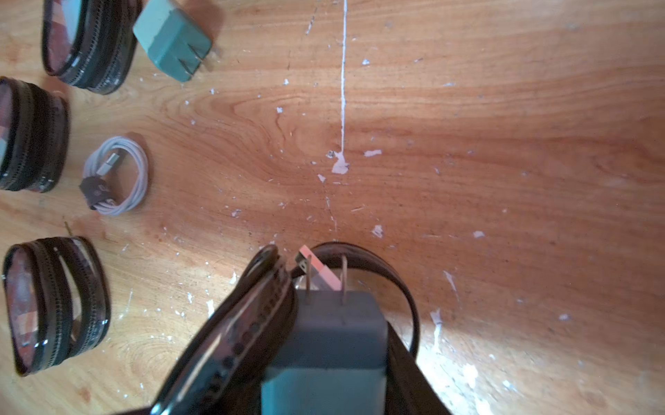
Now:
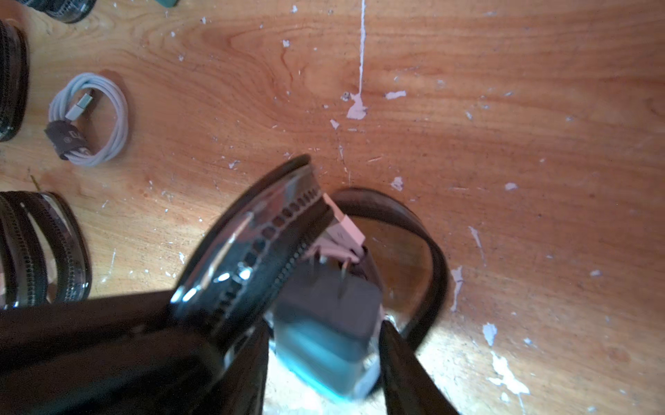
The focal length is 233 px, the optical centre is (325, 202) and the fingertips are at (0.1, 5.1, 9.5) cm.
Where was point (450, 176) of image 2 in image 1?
[424, 225]
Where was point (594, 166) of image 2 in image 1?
[551, 216]
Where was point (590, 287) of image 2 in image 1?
[560, 331]
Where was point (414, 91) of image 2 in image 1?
[388, 150]
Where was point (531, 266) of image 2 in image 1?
[504, 310]
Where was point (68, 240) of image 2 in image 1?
[92, 281]
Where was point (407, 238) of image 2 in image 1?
[388, 283]
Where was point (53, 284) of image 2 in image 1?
[77, 320]
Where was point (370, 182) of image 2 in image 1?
[353, 230]
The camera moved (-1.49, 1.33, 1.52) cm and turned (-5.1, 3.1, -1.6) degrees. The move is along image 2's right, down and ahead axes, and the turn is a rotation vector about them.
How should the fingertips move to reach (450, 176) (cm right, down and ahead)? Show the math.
Same point in image 1: (424, 225)
Lens distortion: small
With the camera's turn undone = (424, 225) rotated by (5.1, -3.1, 1.6) degrees = (409, 206)
Shift in x = 409 - 450 = -41 px
Pixels from centre = 409 - 325 = 84 px
Depth = (focal length × move right - pixels from centre × move ahead) / shift = (233 × (-1.49) - 84 × 1.52) / (-41) = (-347.17 - 127.68) / (-41) = -474.85 / (-41) = 11.6 cm
Right of the camera = (x - centre x) × depth / focal length = (450 - 325) × 11.6 / 233 = 6.2 cm
Down from the camera = (y - centre y) × depth / focal length = (176 - 202) × 11.6 / 233 = -1.3 cm
Offset = (right, down, depth) - fingertips = (6.2, -1.3, 11.6) - (0.1, 5.1, 9.5) = (6.1, -6.4, 2.1) cm
Is that point where the fingertips would close? no
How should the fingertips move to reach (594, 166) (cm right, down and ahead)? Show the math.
Same point in image 1: (551, 216)
Lens distortion: small
With the camera's turn undone = (551, 216) rotated by (5.1, -3.1, 1.6) degrees = (527, 201)
Shift in x = 527 - 594 = -67 px
Pixels from centre = 527 - 325 = 202 px
Depth = (focal length × move right - pixels from centre × move ahead) / shift = (233 × (-1.49) - 202 × 1.52) / (-67) = (-347.17 - 307.04) / (-67) = -654.21 / (-67) = 9.8 cm
Right of the camera = (x - centre x) × depth / focal length = (594 - 325) × 9.8 / 233 = 11.3 cm
Down from the camera = (y - centre y) × depth / focal length = (166 - 202) × 9.8 / 233 = -1.5 cm
Offset = (right, down, depth) - fingertips = (11.3, -1.5, 9.8) - (0.1, 5.1, 9.5) = (11.2, -6.6, 0.3) cm
Is that point where the fingertips would close? no
